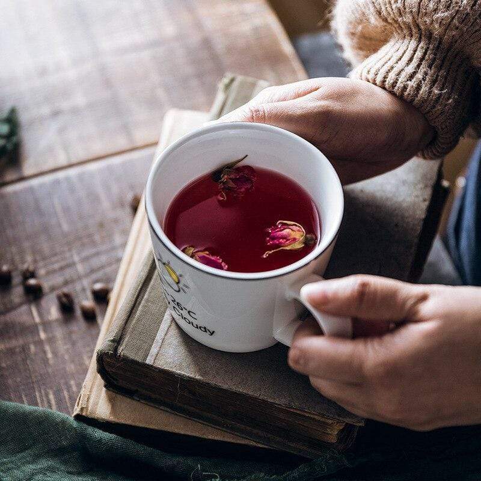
I need the width of the white ceramic mug at column 232, row 291. No need to be exact.

about 0.08 m

Find the true width of the mug rim. No need to be exact.

about 0.08 m

What's the z-distance of the mug rim from the camera? No need to be exact.

about 0.34 m

